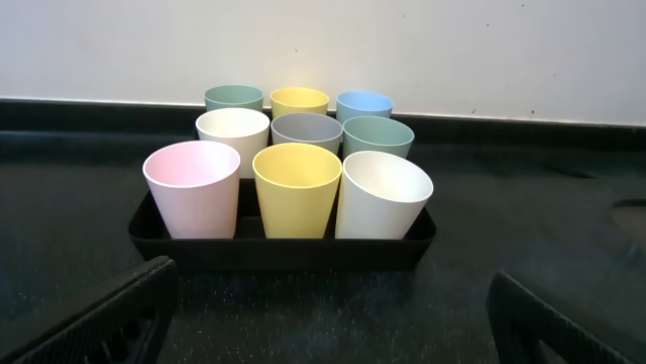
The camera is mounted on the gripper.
the depth at the pink cup @ (192, 189) (cm)? Number only.
23.5
the depth at the tray @ (283, 249) (cm)? Number only.
26.7
the depth at the spot at (498, 44) (cm)? Number only.
45.8
